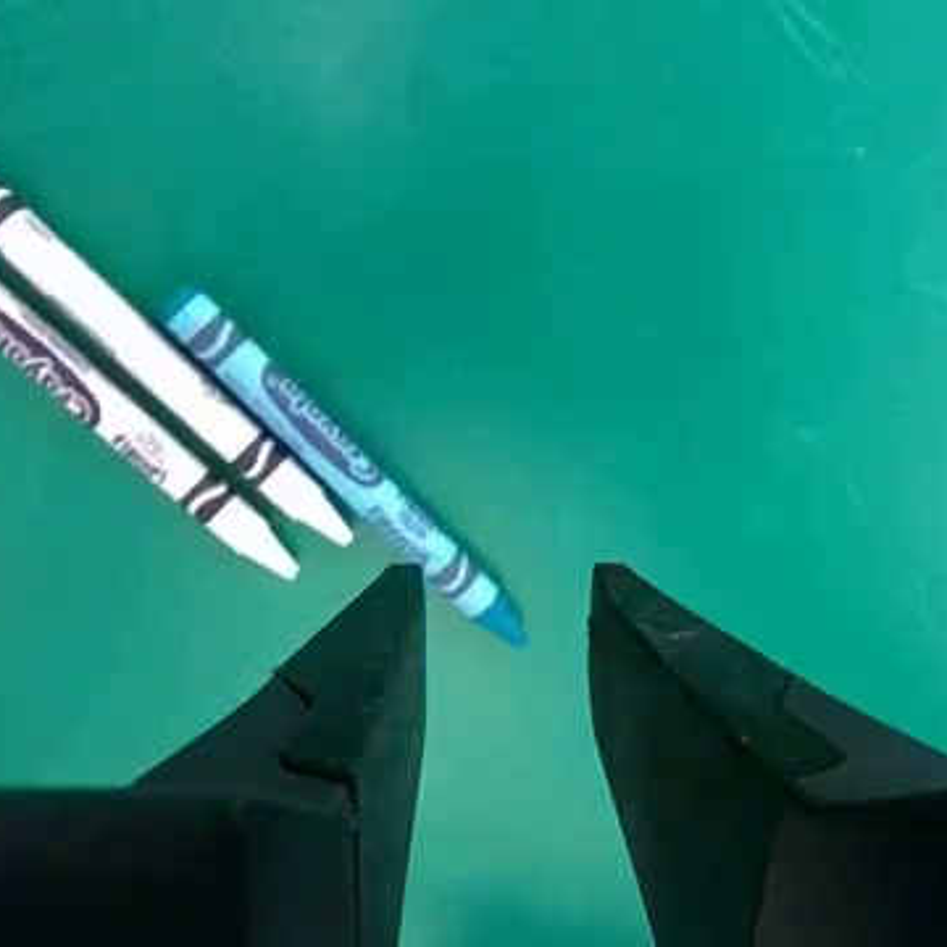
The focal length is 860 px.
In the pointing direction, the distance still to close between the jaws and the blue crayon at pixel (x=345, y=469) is 50 millimeters.
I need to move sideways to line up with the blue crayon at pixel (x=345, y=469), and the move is 28 millimeters left.
